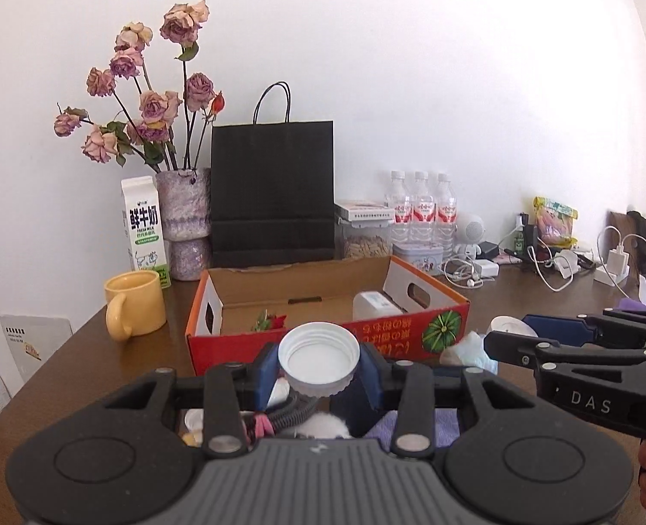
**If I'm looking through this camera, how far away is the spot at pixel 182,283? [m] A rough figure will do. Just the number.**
0.65

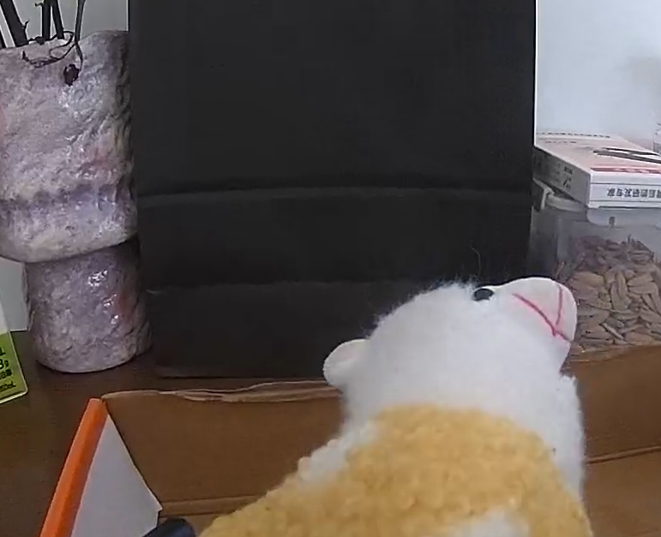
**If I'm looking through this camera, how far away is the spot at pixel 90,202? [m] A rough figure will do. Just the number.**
0.41

